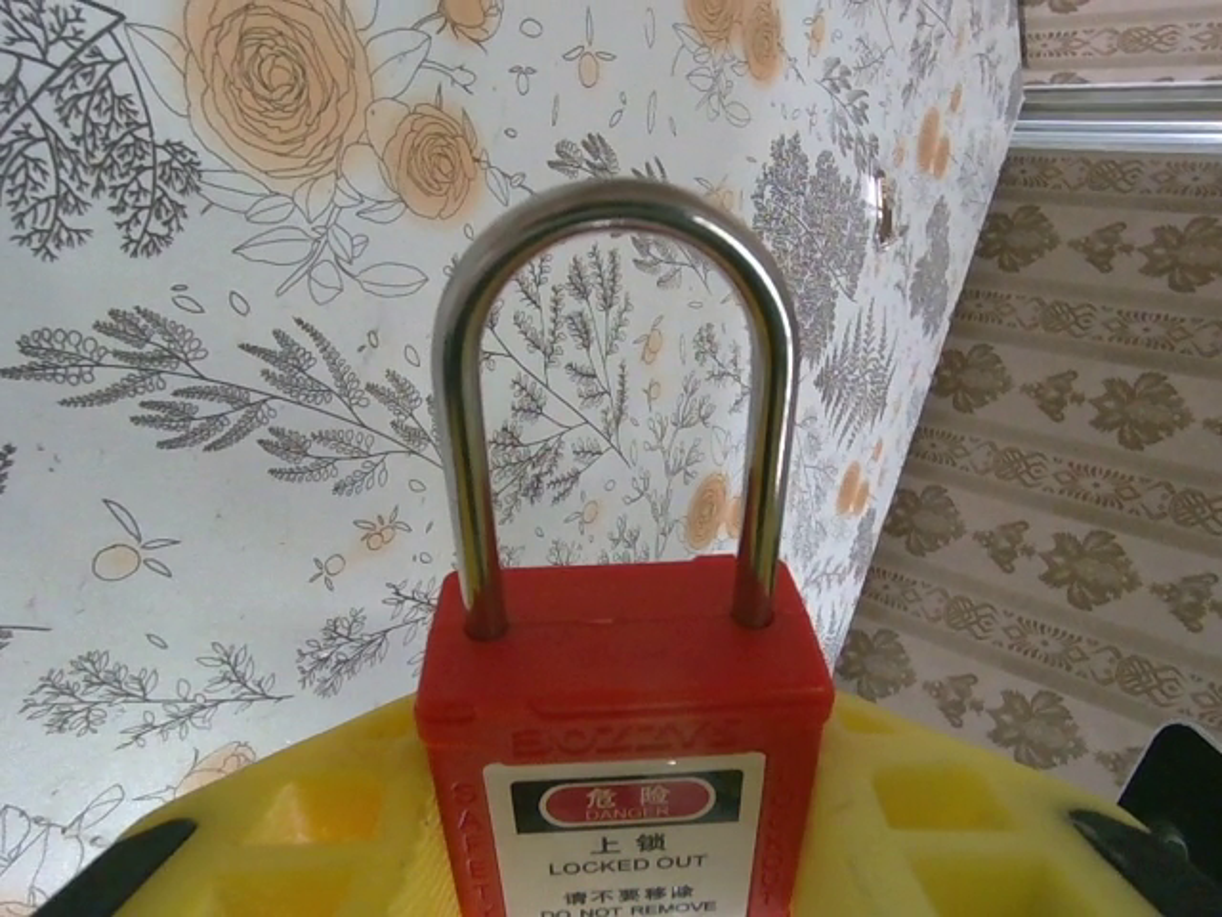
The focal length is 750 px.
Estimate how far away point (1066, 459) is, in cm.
64.2
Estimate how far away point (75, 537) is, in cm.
14.2
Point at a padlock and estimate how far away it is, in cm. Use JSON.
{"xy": [621, 717], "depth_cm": 6.8}
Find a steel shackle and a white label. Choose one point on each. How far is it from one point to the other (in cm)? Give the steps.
Steel shackle: pixel (583, 209), depth ≈ 6.2 cm
White label: pixel (608, 839), depth ≈ 7.7 cm
Gap in the image plane ≈ 6.0 cm
Depth gap = 7.7 - 6.2 = 1.5 cm
Straight-line distance = √(gap in the image plane² + depth gap²) = √(6.0² + 1.5²) = 6.2 cm
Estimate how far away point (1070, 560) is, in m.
0.625
